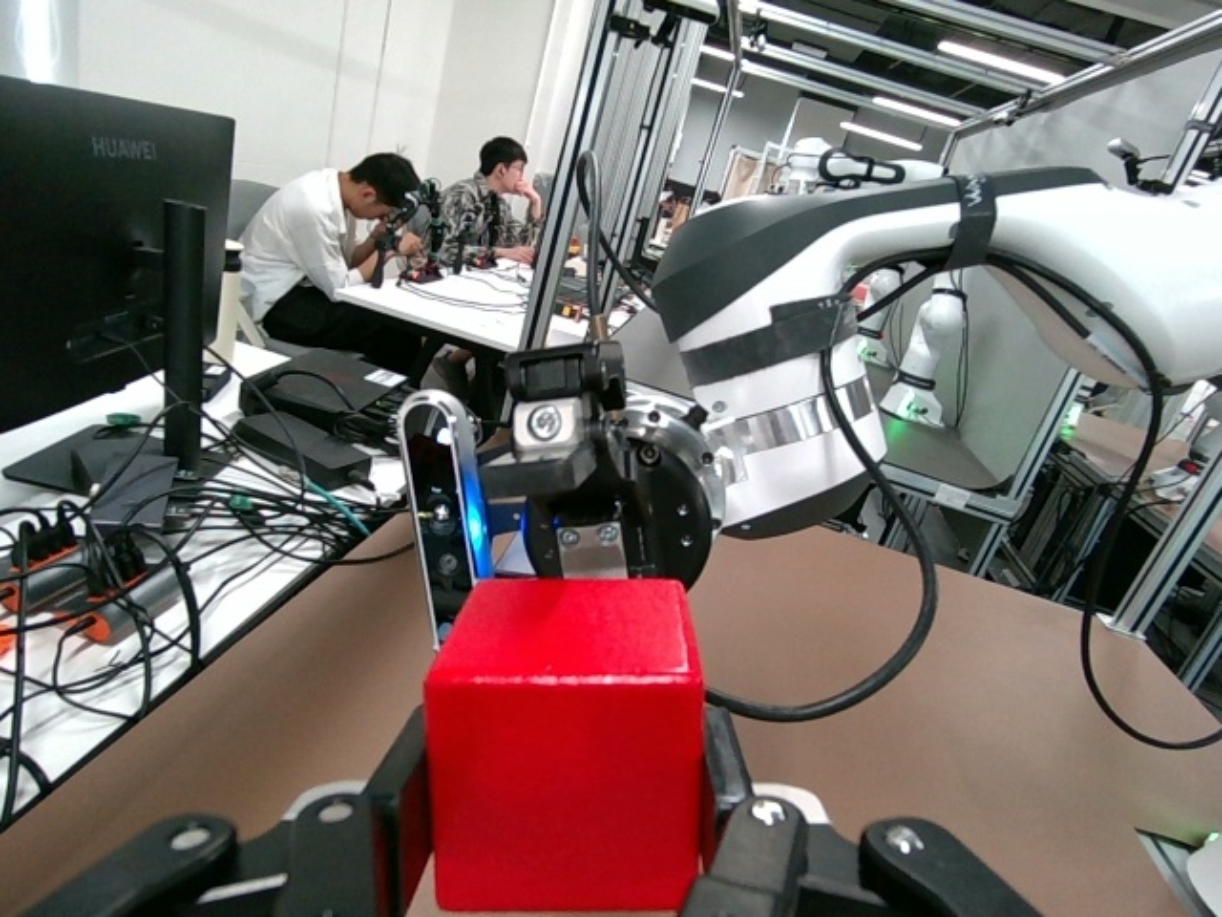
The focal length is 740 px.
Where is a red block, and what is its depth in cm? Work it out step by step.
Position in the image: (566, 682)
Endpoints: (426, 745), (701, 745)
Size in the image = 701 - 426 = 275 px
Real size ≈ 4.8 cm
Depth = focal length * real size / size in the image = 740 * 4.8 / 275 = 12.9 cm
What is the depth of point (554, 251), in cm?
134.7
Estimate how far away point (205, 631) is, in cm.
69.9
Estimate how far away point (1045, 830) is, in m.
0.760
